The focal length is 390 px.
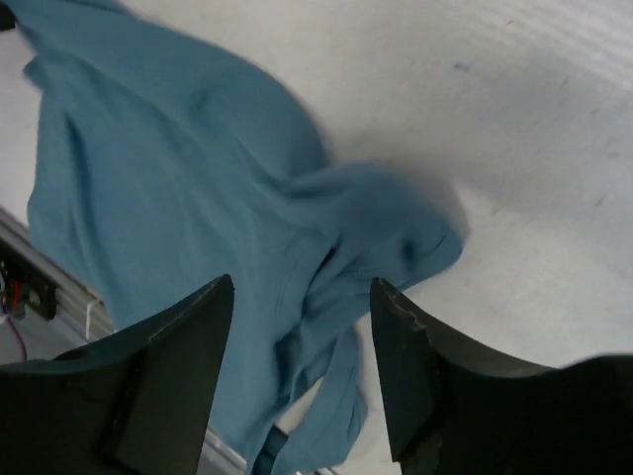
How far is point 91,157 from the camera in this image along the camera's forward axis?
1.196ft

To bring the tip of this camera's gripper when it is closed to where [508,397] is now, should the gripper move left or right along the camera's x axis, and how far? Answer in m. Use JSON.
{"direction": "right", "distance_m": 0.029}

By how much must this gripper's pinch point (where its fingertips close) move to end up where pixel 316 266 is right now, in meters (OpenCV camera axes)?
(0.006, 0.000, 0.124)

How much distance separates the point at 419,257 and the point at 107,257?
0.331 meters

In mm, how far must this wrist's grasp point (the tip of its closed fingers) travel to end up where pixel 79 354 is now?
85

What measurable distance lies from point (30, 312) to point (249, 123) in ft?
1.731

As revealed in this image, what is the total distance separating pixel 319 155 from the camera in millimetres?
257

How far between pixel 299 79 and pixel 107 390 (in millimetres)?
227

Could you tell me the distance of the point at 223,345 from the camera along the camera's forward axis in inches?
5.27

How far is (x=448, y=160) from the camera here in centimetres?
22.2

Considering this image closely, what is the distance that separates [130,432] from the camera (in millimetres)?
68

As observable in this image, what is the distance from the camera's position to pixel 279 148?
259 mm

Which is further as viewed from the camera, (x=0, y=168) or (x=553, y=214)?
(x=0, y=168)

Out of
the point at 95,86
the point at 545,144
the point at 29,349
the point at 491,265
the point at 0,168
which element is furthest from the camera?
the point at 29,349

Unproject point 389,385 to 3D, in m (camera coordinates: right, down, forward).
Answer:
(0.020, 0.040, 0.109)

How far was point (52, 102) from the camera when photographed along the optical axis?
14.37 inches

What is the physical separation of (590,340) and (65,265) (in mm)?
505

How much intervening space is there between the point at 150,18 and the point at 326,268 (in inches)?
8.85

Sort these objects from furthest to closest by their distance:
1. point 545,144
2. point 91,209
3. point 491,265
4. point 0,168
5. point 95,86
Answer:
point 0,168 → point 91,209 → point 95,86 → point 491,265 → point 545,144

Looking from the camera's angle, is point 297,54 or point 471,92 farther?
point 297,54

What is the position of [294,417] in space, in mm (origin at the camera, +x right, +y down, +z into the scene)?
(-22, 166, 368)

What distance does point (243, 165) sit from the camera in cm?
27.8

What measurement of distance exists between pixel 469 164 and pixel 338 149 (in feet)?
0.265

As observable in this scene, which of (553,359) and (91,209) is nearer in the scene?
(553,359)

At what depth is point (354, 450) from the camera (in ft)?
1.132

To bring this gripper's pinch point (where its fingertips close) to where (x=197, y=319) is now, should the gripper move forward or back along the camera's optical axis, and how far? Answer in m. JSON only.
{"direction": "back", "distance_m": 0.045}

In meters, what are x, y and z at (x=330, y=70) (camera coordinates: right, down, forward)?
(0.009, -0.105, 0.235)
